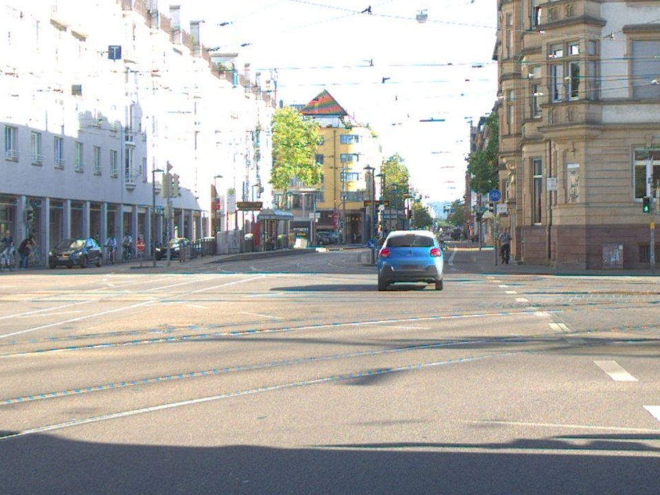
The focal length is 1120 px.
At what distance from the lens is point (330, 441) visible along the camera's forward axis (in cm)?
828

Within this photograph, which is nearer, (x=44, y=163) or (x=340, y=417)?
(x=340, y=417)

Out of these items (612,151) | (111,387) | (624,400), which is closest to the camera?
(624,400)

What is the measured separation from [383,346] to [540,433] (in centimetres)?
636

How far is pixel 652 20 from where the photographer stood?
4295 centimetres

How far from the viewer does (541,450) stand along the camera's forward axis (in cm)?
783

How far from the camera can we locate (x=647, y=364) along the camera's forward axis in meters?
12.7

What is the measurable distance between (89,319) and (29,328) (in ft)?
6.45

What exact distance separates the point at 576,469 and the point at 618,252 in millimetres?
37033

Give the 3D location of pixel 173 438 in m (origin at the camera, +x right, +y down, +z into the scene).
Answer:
(-1.14, 1.34, 8.47)

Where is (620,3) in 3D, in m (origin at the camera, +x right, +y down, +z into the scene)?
(11.44, -9.23, 43.19)

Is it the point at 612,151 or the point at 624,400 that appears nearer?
the point at 624,400

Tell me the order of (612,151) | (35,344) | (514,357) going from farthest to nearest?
1. (612,151)
2. (35,344)
3. (514,357)

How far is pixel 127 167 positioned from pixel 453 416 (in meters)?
67.3

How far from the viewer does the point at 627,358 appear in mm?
13039

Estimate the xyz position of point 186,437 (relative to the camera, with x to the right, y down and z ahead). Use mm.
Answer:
(-1061, 1355, 8599)

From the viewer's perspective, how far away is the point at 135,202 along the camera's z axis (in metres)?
76.7

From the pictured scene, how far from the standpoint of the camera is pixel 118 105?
240 feet

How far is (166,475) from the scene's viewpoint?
23.9 ft

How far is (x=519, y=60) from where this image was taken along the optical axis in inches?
2050

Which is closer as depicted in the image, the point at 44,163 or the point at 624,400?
the point at 624,400

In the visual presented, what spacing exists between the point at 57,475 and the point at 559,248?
38.9 meters

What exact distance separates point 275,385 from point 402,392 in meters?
1.37
